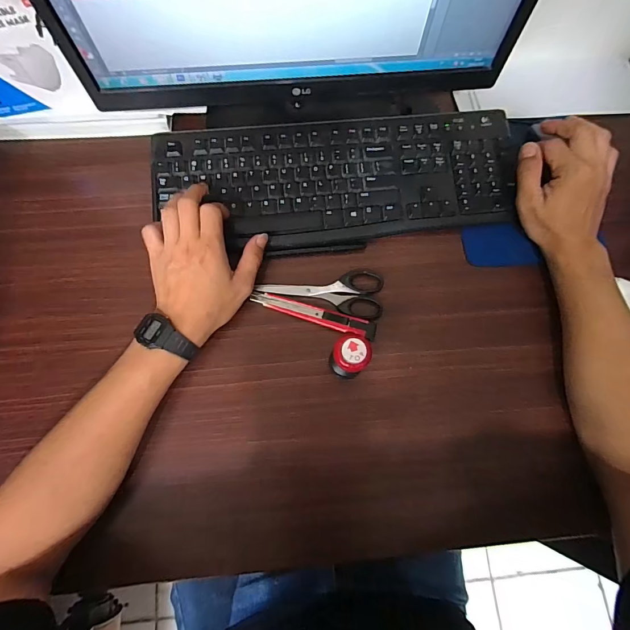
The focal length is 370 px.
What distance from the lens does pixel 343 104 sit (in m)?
0.488

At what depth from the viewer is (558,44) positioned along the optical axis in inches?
21.36

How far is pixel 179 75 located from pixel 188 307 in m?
0.235

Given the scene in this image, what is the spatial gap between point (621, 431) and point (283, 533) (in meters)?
0.387

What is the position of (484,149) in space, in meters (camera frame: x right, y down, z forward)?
(0.209, -0.204, 0.450)

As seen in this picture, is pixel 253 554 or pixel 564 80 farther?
pixel 564 80

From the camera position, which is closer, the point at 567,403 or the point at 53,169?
the point at 567,403

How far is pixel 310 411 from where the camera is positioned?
1.336ft

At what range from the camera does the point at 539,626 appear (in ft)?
3.180

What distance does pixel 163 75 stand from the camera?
370 millimetres

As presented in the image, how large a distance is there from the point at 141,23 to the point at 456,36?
296mm

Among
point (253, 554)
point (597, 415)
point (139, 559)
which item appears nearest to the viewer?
point (597, 415)

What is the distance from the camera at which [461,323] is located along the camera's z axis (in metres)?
0.419

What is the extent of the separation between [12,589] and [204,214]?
0.355 meters

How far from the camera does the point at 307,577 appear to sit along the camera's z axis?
47.2 centimetres

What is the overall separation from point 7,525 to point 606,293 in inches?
23.32

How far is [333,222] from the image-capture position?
0.431 m

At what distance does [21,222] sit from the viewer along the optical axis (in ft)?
1.484

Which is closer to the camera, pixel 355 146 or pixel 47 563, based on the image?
pixel 47 563

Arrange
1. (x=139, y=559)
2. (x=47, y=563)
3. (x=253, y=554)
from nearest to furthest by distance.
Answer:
(x=47, y=563), (x=139, y=559), (x=253, y=554)

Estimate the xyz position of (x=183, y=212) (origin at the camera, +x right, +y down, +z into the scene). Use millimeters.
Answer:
(-131, -102, 367)

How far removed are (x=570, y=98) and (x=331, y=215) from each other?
17.65 inches

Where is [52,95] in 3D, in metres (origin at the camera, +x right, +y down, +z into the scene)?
(-0.298, -0.249, 0.415)
